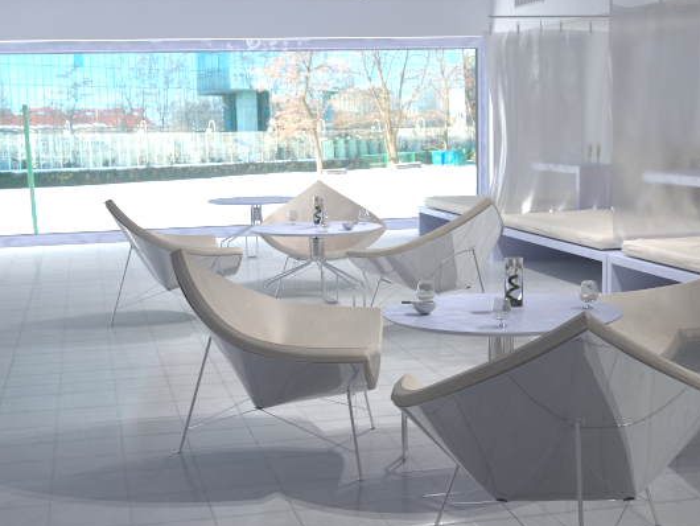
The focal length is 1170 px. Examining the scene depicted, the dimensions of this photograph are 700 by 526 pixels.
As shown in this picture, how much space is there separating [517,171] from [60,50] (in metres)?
4.82

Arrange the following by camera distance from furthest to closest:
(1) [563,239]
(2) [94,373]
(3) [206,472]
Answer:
(1) [563,239] > (2) [94,373] > (3) [206,472]

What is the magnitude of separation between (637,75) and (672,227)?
1.02 meters

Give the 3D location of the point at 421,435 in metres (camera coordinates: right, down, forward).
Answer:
(0.28, 0.66, 4.47)

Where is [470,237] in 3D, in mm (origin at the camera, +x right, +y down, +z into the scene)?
(667, -141, 6476)

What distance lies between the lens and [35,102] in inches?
518

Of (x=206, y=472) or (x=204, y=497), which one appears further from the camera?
(x=206, y=472)

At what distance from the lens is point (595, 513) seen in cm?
355

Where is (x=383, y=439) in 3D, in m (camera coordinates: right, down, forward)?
(0.13, 0.67, 4.43)

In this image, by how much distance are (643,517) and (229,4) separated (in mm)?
9148

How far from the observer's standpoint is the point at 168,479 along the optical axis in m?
4.00

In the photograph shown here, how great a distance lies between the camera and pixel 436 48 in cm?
1244

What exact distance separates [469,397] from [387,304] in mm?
4745

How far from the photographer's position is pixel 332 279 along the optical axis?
29.0 ft

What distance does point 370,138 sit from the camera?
14.1 m

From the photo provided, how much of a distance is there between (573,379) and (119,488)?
5.93 feet

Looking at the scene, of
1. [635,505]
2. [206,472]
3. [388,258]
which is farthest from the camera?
[388,258]

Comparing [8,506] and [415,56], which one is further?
[415,56]

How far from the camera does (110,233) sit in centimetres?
1190

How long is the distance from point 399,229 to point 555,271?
376 centimetres

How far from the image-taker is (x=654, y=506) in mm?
3598

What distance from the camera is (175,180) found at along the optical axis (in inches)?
536

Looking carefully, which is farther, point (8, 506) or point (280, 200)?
point (280, 200)
